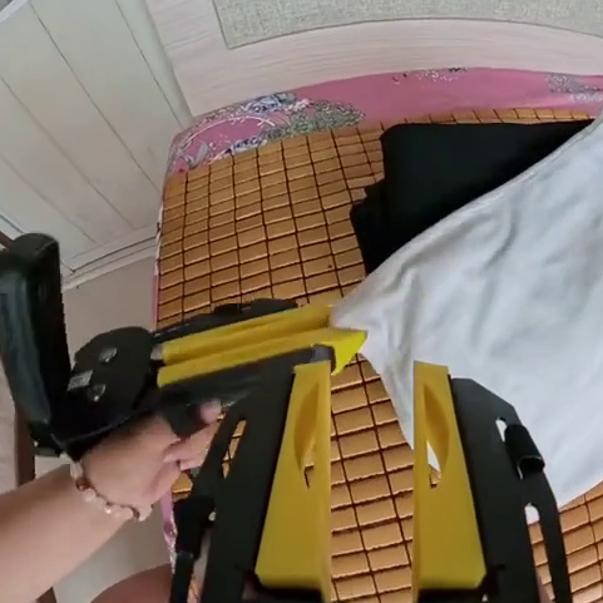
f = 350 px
Estimate the distance that separates the surface at [339, 497] and the surface at [261, 256]. [centimeters] Leave out the unit.
23.8
What's the range from the camera to the surface at [163, 115]? [centimeters] Leave out the unit.
65.6
Locate a black garment and estimate the distance from the camera (centimeters).
[459, 173], 17.1 cm
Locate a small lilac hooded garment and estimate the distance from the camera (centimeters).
not in frame
